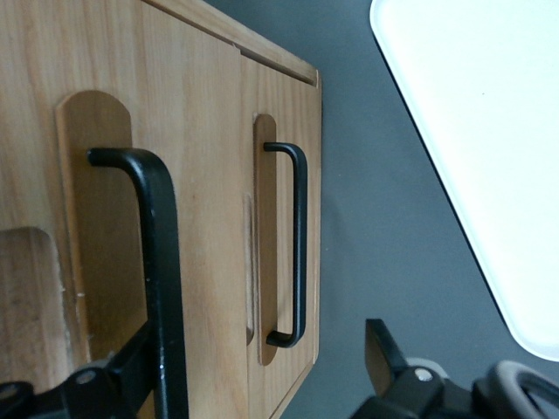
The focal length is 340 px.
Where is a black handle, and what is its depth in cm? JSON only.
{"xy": [148, 174], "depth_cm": 12.1}
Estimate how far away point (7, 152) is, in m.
0.108
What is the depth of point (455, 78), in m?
0.309
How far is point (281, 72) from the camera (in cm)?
29.4
